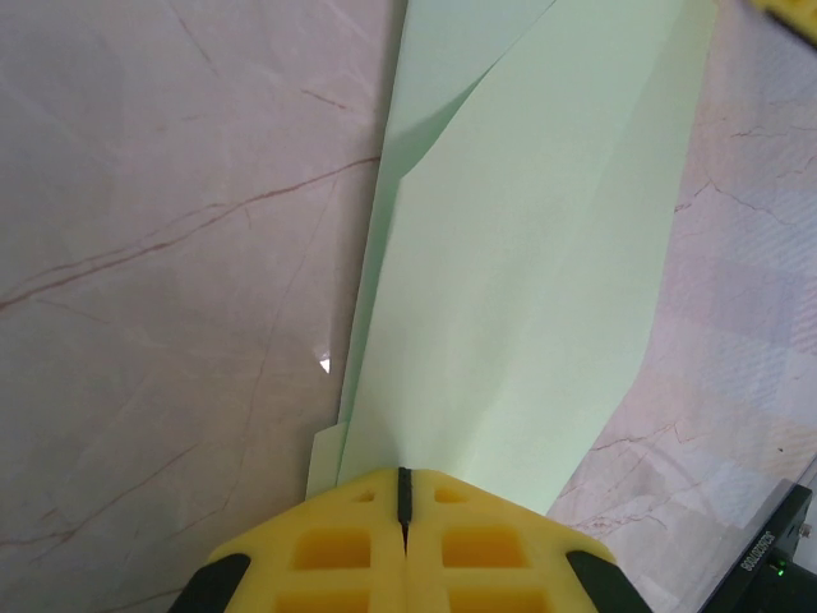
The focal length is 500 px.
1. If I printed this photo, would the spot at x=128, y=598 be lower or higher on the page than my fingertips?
lower
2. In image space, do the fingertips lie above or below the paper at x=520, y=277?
below
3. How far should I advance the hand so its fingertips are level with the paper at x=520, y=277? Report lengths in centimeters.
2 centimeters
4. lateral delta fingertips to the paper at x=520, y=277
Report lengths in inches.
right: 1 inch
